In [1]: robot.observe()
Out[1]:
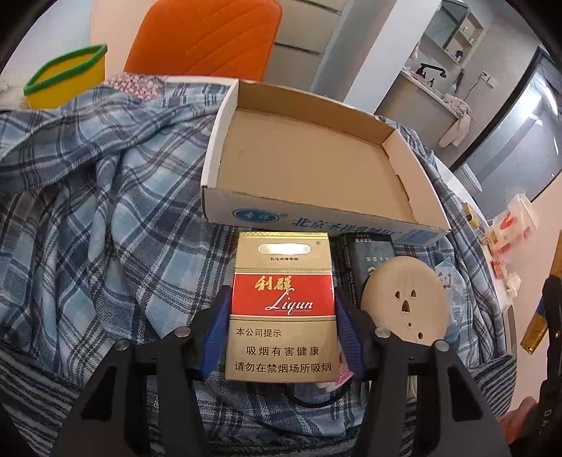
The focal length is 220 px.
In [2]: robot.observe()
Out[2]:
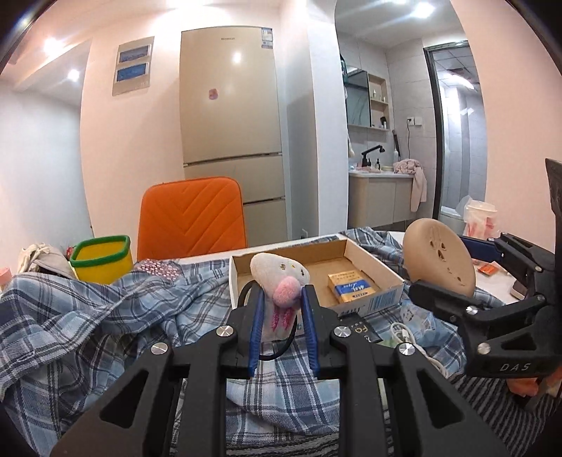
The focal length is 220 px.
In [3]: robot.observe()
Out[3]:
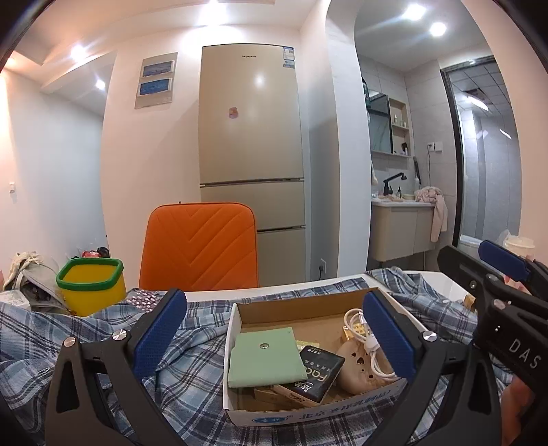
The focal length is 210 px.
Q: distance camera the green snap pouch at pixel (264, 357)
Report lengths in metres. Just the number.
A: 0.182
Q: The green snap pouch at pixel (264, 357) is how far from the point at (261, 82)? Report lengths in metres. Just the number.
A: 1.141
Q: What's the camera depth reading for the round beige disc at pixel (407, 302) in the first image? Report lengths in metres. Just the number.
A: 0.124
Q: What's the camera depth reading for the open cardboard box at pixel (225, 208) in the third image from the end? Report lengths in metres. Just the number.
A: 0.137
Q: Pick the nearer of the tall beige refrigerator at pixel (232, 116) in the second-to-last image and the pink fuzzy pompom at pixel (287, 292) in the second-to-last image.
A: pink fuzzy pompom
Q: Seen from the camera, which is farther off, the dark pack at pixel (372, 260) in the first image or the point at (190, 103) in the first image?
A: point at (190, 103) in the first image
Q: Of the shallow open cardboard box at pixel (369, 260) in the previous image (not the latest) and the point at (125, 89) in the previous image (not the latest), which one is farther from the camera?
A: point at (125, 89) in the previous image (not the latest)
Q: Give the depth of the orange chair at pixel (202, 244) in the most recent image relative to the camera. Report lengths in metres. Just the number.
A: 0.493
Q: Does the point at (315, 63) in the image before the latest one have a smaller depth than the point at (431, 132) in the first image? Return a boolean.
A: true
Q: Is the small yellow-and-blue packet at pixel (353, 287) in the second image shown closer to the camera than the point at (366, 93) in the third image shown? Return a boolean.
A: true
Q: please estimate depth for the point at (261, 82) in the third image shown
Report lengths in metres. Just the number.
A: 0.901
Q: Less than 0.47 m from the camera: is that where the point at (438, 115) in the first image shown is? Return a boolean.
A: false
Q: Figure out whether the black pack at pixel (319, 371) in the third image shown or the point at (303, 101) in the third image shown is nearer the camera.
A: black pack at pixel (319, 371) in the third image shown
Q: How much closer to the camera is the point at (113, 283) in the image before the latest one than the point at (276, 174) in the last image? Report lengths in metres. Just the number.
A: 0.728
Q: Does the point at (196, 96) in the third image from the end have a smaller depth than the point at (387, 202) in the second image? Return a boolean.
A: true
